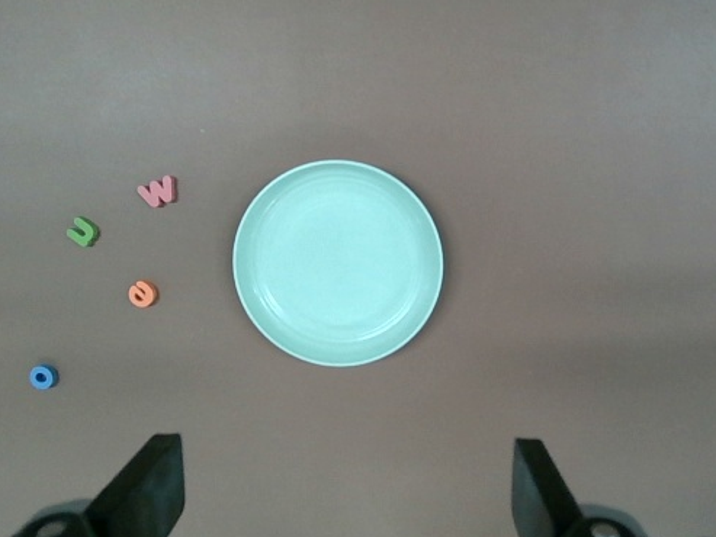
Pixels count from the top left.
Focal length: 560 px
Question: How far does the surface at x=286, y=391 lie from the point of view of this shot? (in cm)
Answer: It's about 59.1cm away.

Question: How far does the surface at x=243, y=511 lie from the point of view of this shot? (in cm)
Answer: It's about 62.4cm away.

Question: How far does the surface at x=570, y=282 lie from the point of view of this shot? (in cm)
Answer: It's about 53.9cm away.

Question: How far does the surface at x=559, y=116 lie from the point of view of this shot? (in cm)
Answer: It's about 50.9cm away.

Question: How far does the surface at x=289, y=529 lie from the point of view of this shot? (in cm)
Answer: It's about 62.3cm away.

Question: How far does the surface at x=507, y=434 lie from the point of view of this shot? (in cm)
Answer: It's about 57.6cm away.

